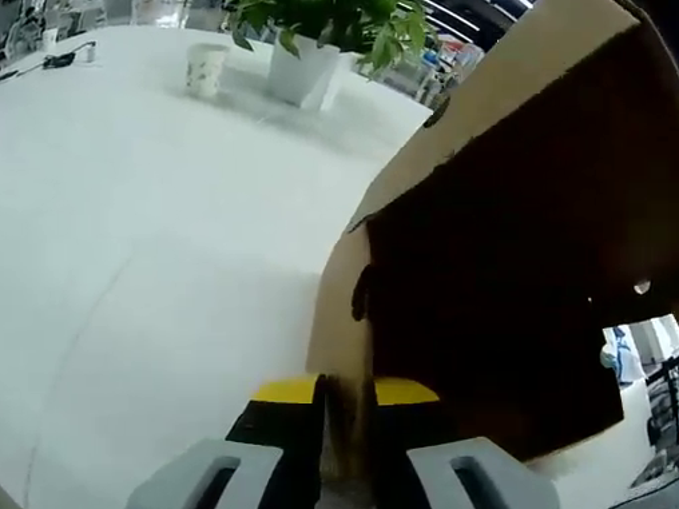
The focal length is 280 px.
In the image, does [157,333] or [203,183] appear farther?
[203,183]

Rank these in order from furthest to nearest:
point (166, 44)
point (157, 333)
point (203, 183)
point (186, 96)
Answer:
point (166, 44), point (186, 96), point (203, 183), point (157, 333)

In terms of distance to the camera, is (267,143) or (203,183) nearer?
(203,183)

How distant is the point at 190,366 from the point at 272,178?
0.206m

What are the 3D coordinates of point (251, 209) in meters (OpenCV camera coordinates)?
(-0.079, -0.041, 0.246)

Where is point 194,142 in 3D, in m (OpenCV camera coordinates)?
(-0.168, -0.130, 0.279)

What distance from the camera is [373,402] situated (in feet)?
0.287

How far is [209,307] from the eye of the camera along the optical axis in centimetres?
17.3

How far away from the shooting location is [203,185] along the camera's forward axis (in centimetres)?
24.2

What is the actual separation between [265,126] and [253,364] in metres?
0.321

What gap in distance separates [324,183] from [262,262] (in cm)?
13.9

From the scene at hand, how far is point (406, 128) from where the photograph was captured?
589mm

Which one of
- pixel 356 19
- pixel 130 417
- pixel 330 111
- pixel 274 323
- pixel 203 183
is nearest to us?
pixel 130 417

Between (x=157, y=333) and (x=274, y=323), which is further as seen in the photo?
(x=274, y=323)

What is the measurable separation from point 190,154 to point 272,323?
0.210 metres

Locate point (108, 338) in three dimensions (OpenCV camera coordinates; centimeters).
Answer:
(-14.4, 5.3, 12.7)

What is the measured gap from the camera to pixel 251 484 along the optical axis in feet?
0.152

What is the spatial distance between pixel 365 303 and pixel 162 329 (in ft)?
0.426

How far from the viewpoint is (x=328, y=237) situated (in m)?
0.260

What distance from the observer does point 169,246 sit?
0.617 feet

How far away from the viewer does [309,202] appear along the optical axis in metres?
0.282

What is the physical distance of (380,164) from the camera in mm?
404

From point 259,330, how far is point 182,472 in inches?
5.25
